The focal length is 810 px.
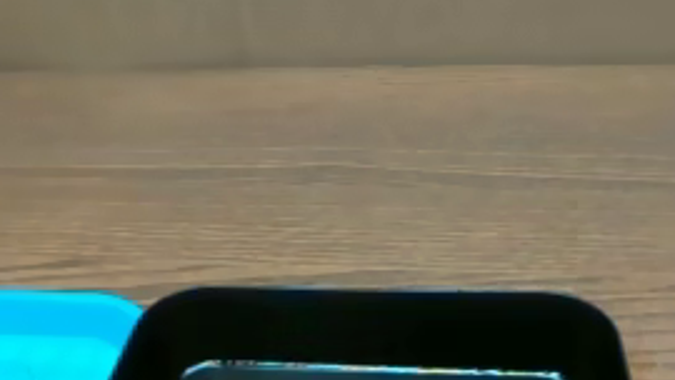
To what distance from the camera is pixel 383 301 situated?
0.33 meters

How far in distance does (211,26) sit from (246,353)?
1.108ft

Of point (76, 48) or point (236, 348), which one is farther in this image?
point (76, 48)

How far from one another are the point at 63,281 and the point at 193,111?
192 millimetres

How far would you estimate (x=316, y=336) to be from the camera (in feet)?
1.13

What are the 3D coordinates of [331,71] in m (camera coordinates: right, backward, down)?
(-0.005, -0.626, -0.093)

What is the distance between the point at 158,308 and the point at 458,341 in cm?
12.1

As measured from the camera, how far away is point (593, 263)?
405 millimetres

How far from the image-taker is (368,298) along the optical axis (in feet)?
1.09

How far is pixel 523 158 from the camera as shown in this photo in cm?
49.2

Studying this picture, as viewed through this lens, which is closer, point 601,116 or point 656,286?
point 656,286

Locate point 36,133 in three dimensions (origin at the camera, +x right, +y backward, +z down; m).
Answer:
(-0.213, -0.569, -0.040)

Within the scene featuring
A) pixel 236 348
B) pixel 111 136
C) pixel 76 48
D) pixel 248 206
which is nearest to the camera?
pixel 236 348

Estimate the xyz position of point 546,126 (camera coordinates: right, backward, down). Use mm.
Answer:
(135, -526, -42)

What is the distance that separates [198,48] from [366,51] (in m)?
0.13

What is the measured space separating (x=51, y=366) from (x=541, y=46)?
404 mm

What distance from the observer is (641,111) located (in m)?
0.53

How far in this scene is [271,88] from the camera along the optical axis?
1.989 ft

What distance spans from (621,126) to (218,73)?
304 mm

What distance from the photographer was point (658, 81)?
0.57 meters

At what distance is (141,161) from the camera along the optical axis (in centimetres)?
52.7

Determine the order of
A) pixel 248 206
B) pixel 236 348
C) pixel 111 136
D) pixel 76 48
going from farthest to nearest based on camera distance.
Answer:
pixel 76 48 → pixel 111 136 → pixel 248 206 → pixel 236 348
